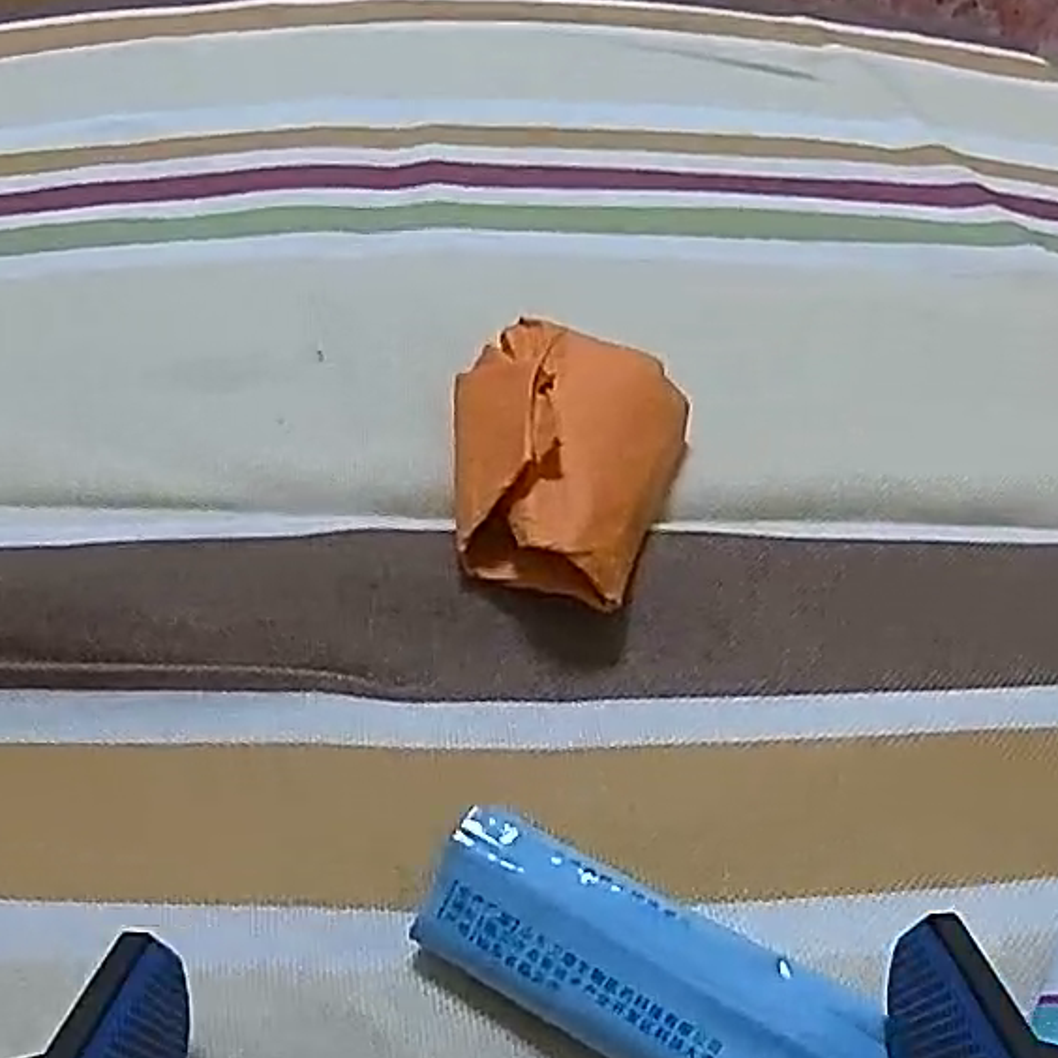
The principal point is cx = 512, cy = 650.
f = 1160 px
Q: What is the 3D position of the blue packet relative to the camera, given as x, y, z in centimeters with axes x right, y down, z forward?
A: (1.2, 3.9, 11.6)
